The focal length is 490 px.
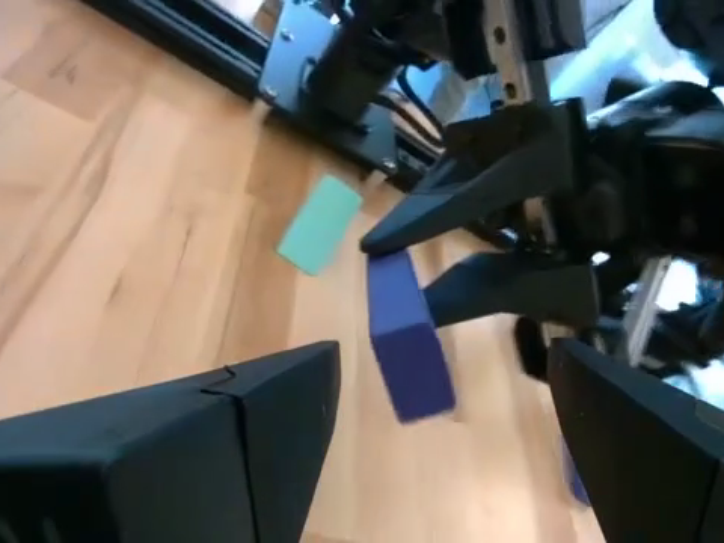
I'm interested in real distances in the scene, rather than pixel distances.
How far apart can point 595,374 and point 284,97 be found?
33.5cm

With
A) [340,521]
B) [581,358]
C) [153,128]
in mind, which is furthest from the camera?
[153,128]

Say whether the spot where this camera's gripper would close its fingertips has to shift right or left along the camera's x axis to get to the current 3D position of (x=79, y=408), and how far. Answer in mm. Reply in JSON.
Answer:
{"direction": "left", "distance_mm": 52}

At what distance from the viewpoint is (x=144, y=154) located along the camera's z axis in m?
0.285

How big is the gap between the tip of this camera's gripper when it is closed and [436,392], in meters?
0.012

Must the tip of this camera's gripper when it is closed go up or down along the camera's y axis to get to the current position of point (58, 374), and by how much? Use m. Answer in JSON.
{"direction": "down", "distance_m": 0.019}

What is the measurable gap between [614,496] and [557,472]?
306 millimetres

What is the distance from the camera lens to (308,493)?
0.277ft

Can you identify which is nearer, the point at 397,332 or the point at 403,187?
the point at 397,332

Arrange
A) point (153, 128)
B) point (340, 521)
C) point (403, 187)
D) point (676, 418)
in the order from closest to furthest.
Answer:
point (676, 418)
point (340, 521)
point (153, 128)
point (403, 187)

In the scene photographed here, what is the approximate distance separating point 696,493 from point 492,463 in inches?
10.70

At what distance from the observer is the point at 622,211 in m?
0.180

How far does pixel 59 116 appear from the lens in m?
0.264

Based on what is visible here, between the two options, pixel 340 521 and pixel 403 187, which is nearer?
pixel 340 521

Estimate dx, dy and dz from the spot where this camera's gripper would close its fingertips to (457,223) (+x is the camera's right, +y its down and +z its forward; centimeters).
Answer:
(1.4, -3.7, 5.7)

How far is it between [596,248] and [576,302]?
1.03 inches

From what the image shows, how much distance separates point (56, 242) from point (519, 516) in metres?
0.293

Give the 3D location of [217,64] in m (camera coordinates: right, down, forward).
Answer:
(-0.102, -0.149, 0.359)

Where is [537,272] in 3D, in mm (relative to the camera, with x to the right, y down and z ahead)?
(67, 0, 180)

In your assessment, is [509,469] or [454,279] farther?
[509,469]

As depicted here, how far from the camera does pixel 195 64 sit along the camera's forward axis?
1.175ft

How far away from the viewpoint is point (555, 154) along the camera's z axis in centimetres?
16.3

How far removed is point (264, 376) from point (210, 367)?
0.166m

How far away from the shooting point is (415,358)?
0.379ft

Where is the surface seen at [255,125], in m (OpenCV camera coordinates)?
(-0.077, -0.106, 0.365)

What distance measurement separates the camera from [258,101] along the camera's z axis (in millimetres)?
384

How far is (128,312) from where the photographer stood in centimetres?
22.4
